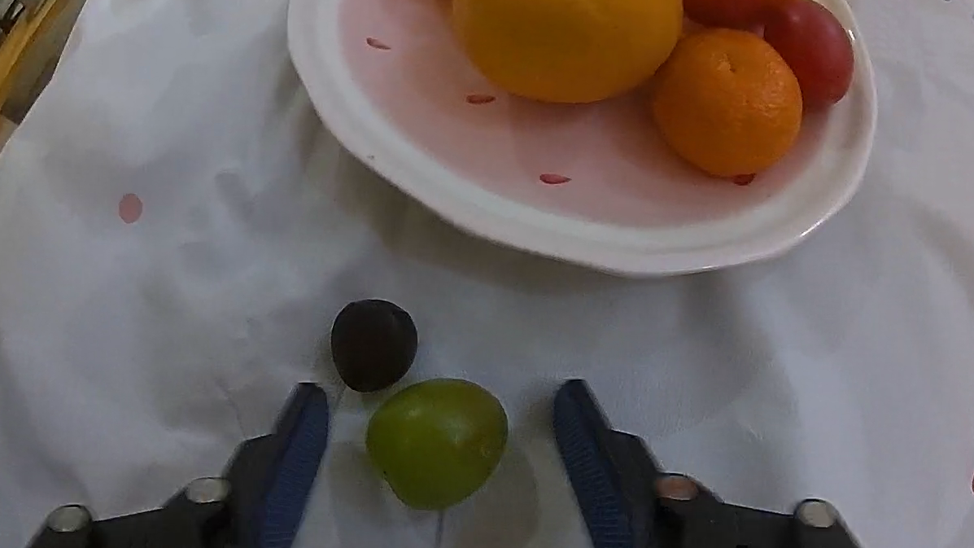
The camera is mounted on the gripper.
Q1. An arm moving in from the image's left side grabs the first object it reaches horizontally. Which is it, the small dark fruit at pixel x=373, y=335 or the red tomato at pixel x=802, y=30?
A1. The small dark fruit.

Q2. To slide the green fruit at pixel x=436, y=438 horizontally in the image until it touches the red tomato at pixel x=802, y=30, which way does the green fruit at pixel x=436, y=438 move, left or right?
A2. Right.

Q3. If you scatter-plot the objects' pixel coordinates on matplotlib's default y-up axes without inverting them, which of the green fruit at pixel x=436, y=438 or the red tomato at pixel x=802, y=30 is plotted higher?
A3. The green fruit.

